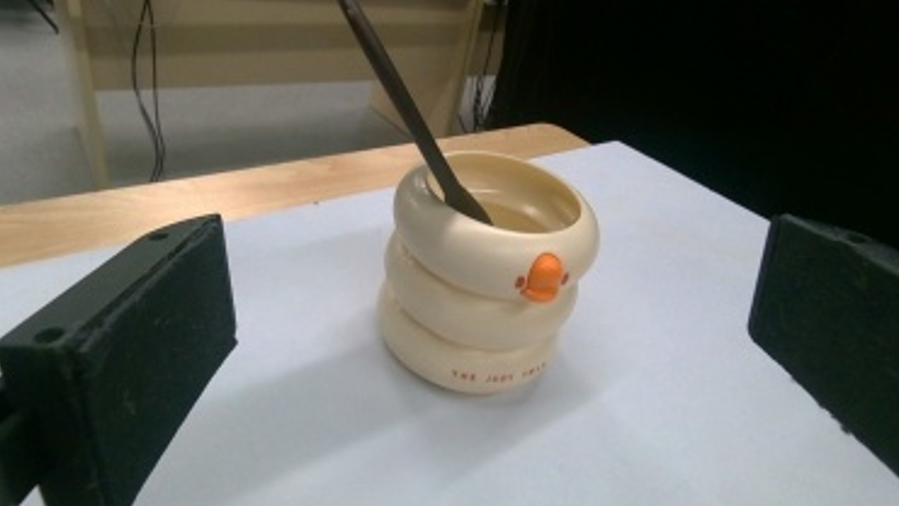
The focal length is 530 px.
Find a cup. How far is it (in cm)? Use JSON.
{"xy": [479, 288], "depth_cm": 23.1}
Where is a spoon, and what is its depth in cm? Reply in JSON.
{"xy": [458, 195], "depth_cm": 23.0}
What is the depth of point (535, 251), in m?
0.223
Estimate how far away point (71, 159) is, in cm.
166.3
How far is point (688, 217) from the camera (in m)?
0.489
